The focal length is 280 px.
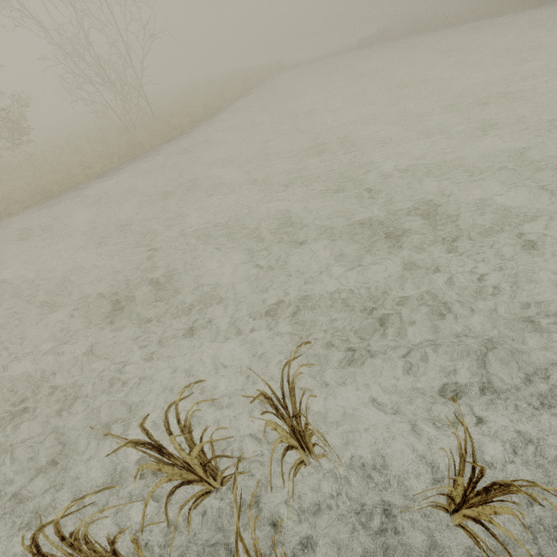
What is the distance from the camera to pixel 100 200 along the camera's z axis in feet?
33.6

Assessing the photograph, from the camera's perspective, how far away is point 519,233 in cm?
446

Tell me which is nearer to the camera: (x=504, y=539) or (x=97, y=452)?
(x=504, y=539)

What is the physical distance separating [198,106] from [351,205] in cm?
1865

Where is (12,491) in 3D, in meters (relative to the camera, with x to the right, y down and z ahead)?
(-3.10, 2.48, 3.24)

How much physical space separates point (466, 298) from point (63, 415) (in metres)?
5.76

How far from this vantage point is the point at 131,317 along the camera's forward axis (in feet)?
16.6

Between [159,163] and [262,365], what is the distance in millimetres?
11631

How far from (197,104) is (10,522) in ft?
74.1

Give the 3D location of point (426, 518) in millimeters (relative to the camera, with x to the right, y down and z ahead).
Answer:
(1222, 1986, 2307)

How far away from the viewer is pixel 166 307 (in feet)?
16.6

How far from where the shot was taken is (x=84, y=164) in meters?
13.2

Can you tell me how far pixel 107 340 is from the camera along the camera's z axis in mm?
4754

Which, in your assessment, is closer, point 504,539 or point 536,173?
point 504,539

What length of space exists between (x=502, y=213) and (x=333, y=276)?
10.6 ft

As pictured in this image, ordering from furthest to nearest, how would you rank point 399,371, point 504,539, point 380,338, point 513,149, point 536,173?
point 513,149
point 536,173
point 380,338
point 399,371
point 504,539

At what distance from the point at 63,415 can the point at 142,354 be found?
1.20m

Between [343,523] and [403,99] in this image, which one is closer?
[343,523]

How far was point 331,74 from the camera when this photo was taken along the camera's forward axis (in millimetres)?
19984

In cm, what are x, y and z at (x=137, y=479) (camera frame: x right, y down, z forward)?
(-153, 218, 303)

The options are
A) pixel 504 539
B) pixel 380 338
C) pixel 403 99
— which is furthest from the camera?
pixel 403 99

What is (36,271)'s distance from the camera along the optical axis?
7.27m

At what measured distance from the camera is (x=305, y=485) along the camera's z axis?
2658 millimetres
